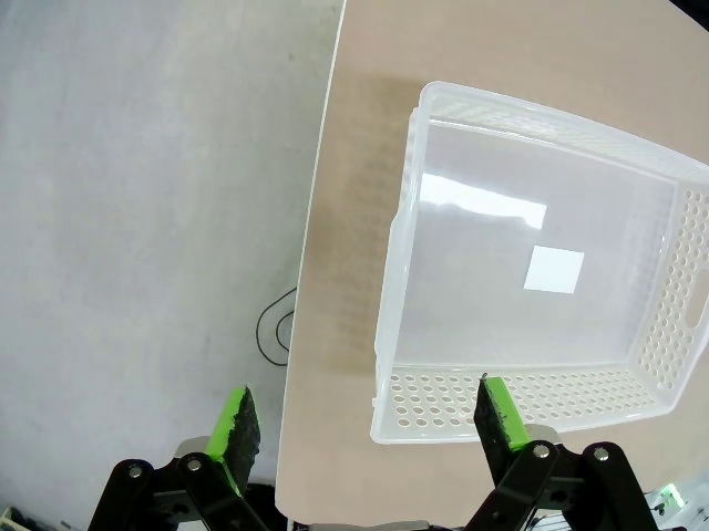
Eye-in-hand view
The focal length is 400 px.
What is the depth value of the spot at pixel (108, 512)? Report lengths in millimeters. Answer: 72 mm or so.
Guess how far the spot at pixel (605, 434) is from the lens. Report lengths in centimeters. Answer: Roughly 36.0 cm.
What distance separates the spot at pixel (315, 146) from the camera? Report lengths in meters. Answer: I'd say 1.073 m.
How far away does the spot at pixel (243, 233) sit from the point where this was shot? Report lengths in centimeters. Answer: Roughly 114.5 cm.
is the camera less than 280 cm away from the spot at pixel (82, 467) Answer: Yes.
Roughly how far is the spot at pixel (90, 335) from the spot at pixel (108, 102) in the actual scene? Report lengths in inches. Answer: Close to 32.1 in.
